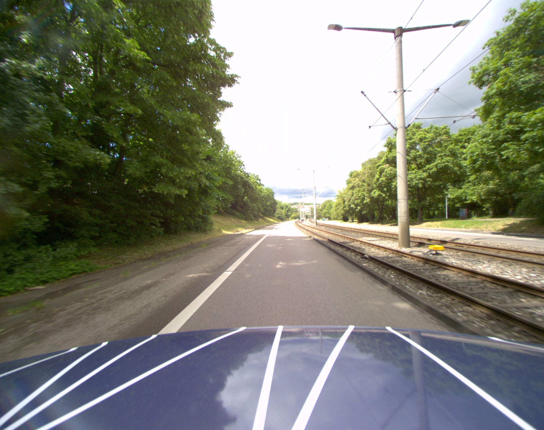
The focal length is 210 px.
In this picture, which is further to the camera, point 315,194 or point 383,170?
point 315,194

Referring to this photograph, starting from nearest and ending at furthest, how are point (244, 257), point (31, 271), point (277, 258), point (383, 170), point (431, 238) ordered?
point (31, 271) < point (277, 258) < point (244, 257) < point (431, 238) < point (383, 170)

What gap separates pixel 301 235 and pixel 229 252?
1025 centimetres

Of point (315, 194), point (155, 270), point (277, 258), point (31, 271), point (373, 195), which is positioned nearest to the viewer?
point (31, 271)

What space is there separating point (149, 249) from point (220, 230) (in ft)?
44.2

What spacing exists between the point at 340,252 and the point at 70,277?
372 inches

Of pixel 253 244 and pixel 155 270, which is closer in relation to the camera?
pixel 155 270

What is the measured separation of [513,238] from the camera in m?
12.1

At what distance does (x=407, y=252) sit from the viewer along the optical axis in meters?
8.94

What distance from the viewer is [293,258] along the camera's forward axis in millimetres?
8830

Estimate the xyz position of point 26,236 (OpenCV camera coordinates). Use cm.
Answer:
(-566, 50, 511)

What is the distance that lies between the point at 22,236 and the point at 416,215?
256ft

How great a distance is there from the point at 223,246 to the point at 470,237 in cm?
1600

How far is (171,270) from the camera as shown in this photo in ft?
24.7

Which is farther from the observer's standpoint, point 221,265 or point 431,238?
point 431,238

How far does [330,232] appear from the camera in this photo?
23070 mm

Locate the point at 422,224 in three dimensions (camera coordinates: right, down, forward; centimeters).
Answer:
(1877, 118, 2529)

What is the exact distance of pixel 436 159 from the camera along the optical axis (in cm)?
2411

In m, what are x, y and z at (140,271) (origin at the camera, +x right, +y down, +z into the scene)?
(-4.28, 1.86, 6.99)

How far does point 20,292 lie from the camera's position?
4.81 meters

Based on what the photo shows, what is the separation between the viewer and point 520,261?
654 centimetres

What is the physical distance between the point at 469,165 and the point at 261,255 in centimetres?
1467

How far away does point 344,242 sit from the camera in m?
14.1
